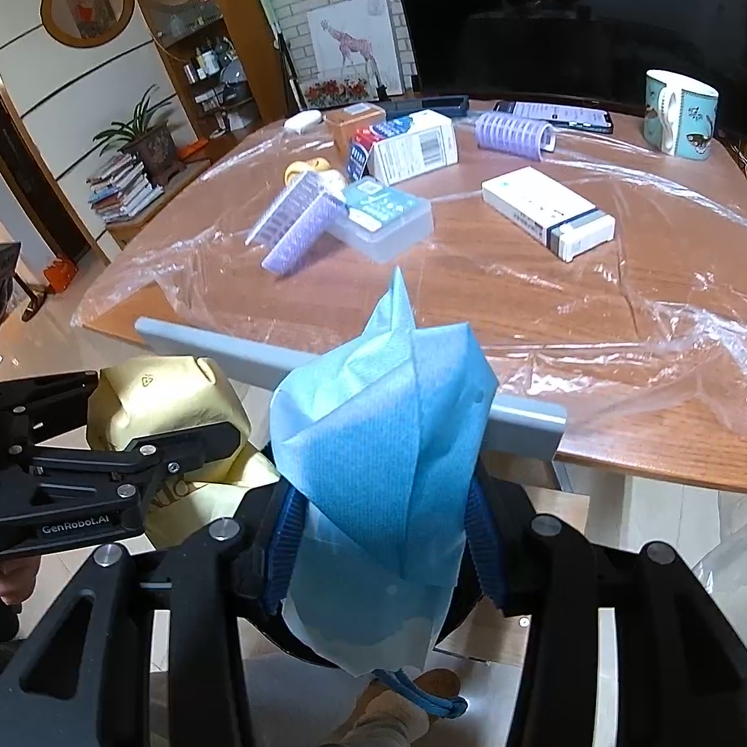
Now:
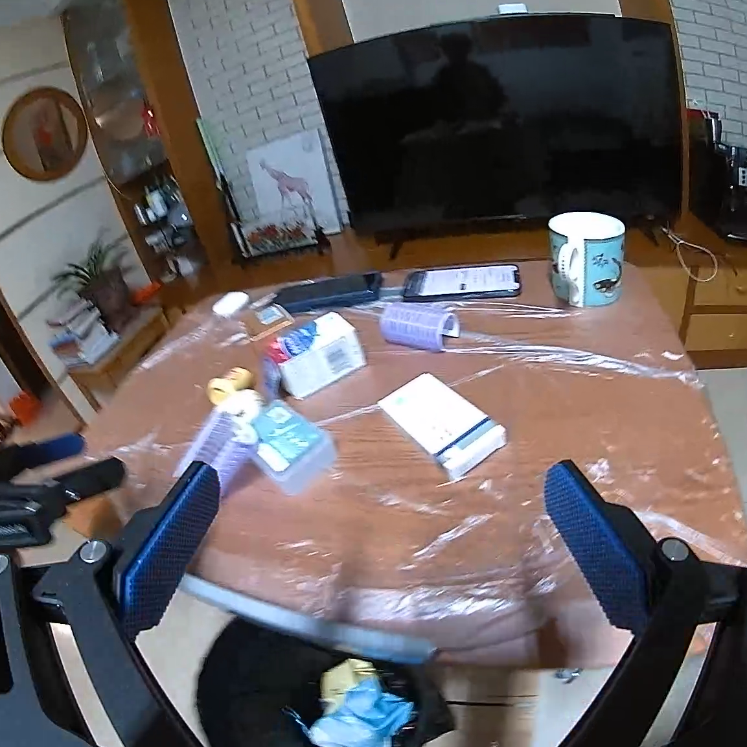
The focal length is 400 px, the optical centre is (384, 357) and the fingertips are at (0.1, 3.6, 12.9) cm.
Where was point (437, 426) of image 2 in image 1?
[546, 207]
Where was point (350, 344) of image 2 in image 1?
[446, 136]
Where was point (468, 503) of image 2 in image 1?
[581, 282]
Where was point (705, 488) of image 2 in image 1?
out of view
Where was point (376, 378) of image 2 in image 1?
[469, 175]
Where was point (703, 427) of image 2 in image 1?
out of view
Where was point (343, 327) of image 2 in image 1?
[440, 119]
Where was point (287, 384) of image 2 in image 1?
[375, 169]
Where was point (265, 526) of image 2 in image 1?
[345, 295]
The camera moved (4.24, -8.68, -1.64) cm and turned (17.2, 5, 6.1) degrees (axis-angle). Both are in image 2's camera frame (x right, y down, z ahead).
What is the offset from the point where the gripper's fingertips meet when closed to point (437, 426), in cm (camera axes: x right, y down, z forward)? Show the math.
Same point in image 1: (546, 207)
Lens distortion: too large to triangulate
Depth: about 29.2 cm
Right of the camera = (x - centre x) * depth / focal length = (437 - 384) * 29.2 / 400 = 3.9 cm
Down from the camera = (y - centre y) * depth / focal length = (426 - 357) * 29.2 / 400 = 5.0 cm
From the fingertips = (right, down, depth) - fingertips = (3.9, 5.0, 29.2) - (0.1, 3.6, 12.9) = (3.8, 1.4, 16.3) cm
Is that point where the fingertips would close? no
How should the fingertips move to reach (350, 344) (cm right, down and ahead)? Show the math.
Same point in image 1: (446, 136)
Lens distortion: too large to triangulate
Depth: about 38.4 cm
Right of the camera = (x - centre x) * depth / focal length = (350 - 384) * 38.4 / 400 = -3.3 cm
Down from the camera = (y - centre y) * depth / focal length = (344 - 357) * 38.4 / 400 = -1.2 cm
From the fingertips = (right, down, depth) - fingertips = (-3.3, -1.2, 38.4) - (0.1, 3.6, 12.9) = (-3.4, -4.8, 25.5) cm
Is that point where the fingertips would close? no
